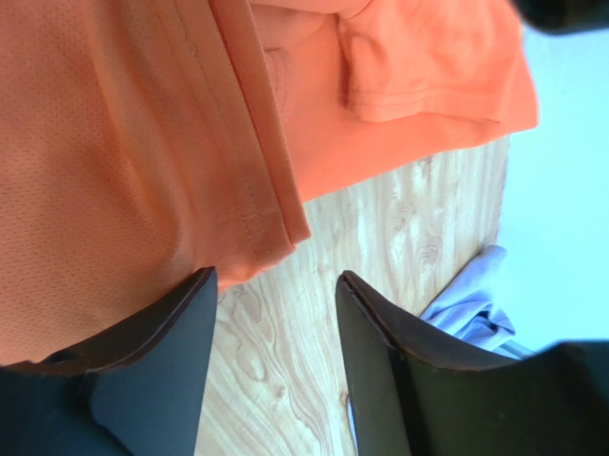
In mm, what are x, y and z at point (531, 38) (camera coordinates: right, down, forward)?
(195, -163, 361)

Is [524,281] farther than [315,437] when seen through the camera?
Yes

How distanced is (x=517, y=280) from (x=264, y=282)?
42.2 centimetres

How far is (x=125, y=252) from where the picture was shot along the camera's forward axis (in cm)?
14.0

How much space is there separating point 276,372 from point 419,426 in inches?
9.30

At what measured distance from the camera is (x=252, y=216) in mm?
163

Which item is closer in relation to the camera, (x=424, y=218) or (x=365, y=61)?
(x=365, y=61)

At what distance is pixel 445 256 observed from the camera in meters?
0.421

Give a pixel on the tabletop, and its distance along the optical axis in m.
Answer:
(287, 380), 0.297 m

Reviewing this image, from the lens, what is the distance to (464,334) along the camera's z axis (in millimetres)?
444

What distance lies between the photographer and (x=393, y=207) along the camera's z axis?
312 mm

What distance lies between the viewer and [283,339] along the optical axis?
0.273m

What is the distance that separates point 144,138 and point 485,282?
1.389 feet

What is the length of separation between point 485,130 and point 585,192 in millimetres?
198

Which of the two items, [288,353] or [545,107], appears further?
[545,107]

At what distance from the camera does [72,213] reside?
0.129 m

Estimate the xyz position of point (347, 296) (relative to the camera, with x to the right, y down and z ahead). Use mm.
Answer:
(12, 20, 118)

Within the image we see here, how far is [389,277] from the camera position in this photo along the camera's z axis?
0.351m
